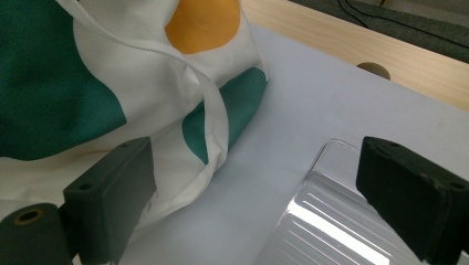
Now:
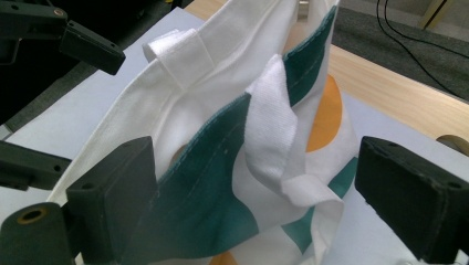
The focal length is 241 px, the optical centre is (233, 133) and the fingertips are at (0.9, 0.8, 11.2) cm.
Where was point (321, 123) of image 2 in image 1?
[215, 30]
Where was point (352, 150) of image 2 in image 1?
[249, 57]
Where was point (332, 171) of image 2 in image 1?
[220, 70]
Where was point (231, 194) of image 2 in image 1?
[86, 71]
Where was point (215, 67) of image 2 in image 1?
out of view
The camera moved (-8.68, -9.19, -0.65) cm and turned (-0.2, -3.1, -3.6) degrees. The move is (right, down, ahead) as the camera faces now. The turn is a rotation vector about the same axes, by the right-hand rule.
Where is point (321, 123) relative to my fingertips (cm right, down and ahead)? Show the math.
In image 1: (215, 30)
Lens distortion: small
With the camera's turn undone = (215, 30) rotated by (0.2, 3.1, 3.6) degrees = (235, 29)
Disparity in y = 29 - 123 = -94 px
Pixels from centre = 29 - 133 = -104 px
Depth = (focal length * move down - pixels from centre * move ahead) / disparity = (241 * (-9.19) - (-104) * (-0.65)) / (-94) = (-2214.79 - 67.6) / (-94) = -2282.39 / (-94) = 24.3 cm
Right of the camera = (x - centre x) * depth / focal length = (321 - 233) * 24.3 / 241 = 8.9 cm
Down from the camera = (y - centre y) * depth / focal length = (123 - 133) * 24.3 / 241 = -1.0 cm
Offset = (right, down, depth) - fingertips = (8.9, -1.0, 24.3) - (0.9, 0.8, 11.2) = (8.0, -1.8, 13.1) cm
Would closing now pinch that exact spot? no
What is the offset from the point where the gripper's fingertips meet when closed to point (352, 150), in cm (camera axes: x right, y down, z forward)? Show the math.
In image 1: (249, 57)
Lens distortion: small
With the camera's turn undone = (249, 57) rotated by (0.2, 3.1, 3.6) degrees = (267, 57)
Disparity in y = 57 - 150 = -93 px
Pixels from centre = 57 - 133 = -76 px
Depth = (focal length * move down - pixels from centre * move ahead) / disparity = (241 * (-9.19) - (-76) * (-0.65)) / (-93) = (-2214.79 - 49.4) / (-93) = -2264.19 / (-93) = 24.3 cm
Right of the camera = (x - centre x) * depth / focal length = (352 - 233) * 24.3 / 241 = 12.0 cm
Down from the camera = (y - centre y) * depth / focal length = (150 - 133) * 24.3 / 241 = 1.7 cm
Offset = (right, down, depth) - fingertips = (12.0, 1.7, 24.3) - (0.9, 0.8, 11.2) = (11.1, 0.9, 13.1) cm
Would closing now pinch that exact spot? no
